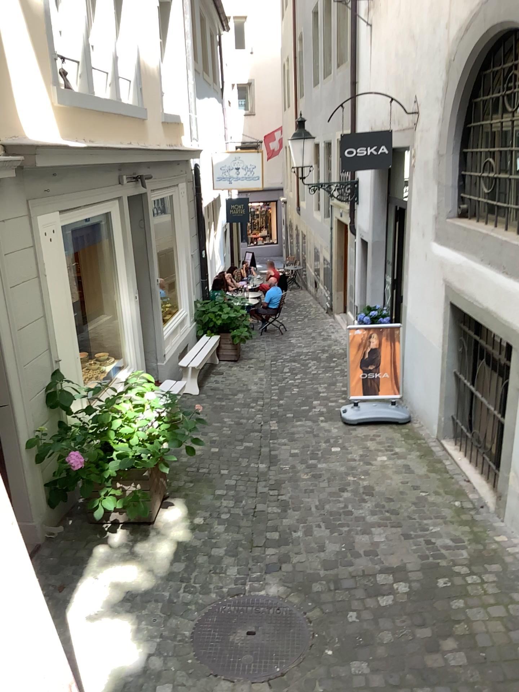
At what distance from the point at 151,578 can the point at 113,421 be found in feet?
3.82

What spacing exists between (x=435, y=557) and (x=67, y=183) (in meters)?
4.05

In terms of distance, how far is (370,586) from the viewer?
3775 millimetres

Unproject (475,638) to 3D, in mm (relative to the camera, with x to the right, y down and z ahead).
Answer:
(1206, 1648, 3230)

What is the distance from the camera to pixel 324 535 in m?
4.42

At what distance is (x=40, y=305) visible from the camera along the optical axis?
4297mm

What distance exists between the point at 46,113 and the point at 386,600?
427 cm

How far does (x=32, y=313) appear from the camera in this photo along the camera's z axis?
416 centimetres

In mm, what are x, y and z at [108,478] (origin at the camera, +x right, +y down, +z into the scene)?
(-1200, 1058, 4535)

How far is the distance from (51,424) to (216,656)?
7.00 ft

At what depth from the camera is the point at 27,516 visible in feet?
13.8

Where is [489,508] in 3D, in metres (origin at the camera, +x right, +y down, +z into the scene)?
(1.77, 1.27, 4.47)

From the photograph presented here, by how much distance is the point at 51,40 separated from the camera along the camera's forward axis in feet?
15.0

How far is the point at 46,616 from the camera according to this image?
2.37 metres

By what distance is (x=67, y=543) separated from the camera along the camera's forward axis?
428 cm

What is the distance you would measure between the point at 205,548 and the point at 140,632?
90cm

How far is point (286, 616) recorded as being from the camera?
3602mm
